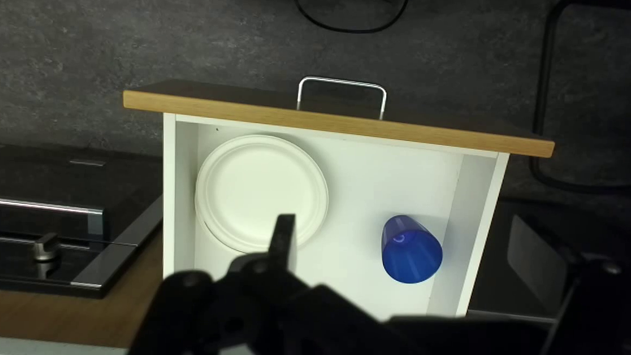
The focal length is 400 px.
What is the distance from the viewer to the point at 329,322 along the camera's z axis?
8.6cm

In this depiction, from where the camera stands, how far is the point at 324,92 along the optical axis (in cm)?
123.7

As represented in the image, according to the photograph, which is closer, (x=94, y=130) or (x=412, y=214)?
(x=412, y=214)

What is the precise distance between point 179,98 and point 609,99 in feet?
4.248

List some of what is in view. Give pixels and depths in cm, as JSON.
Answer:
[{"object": "blue cup", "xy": [412, 254], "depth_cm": 50.2}]

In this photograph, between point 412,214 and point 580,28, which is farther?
point 580,28

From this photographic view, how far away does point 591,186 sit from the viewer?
4.152ft

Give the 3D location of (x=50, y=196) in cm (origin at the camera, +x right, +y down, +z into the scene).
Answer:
(-50.5, 3.6, 76.8)

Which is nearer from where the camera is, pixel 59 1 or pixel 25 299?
pixel 25 299

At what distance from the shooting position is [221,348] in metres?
0.116

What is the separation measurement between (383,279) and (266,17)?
89.2 centimetres

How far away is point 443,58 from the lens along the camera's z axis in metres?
1.181

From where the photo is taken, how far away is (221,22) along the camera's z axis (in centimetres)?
119.0

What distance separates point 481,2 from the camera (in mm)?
1129

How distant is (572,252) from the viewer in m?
0.125

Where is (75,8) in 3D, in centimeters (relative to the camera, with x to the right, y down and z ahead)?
(-70.5, -49.5, 118.1)

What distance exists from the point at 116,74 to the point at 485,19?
44.04 inches

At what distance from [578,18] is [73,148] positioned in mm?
1583
